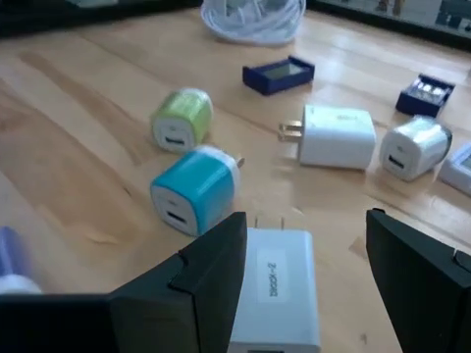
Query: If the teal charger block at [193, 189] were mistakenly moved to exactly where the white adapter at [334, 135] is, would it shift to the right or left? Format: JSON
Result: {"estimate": "right"}
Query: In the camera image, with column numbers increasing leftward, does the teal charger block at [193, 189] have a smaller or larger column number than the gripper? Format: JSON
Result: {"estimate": "larger"}
